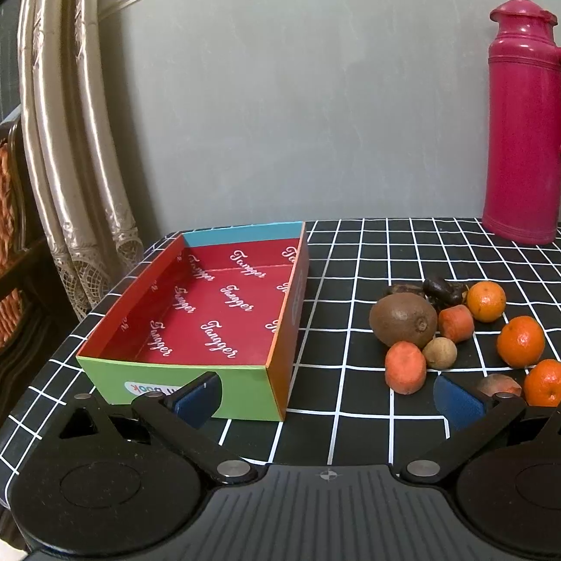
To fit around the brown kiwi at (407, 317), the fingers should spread 3.8 cm.
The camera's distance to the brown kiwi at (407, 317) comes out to 23.3 cm.
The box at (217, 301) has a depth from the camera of 34.5 cm.
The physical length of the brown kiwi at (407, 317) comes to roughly 5.4 cm.
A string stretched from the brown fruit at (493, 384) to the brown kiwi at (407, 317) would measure 8.1 cm.
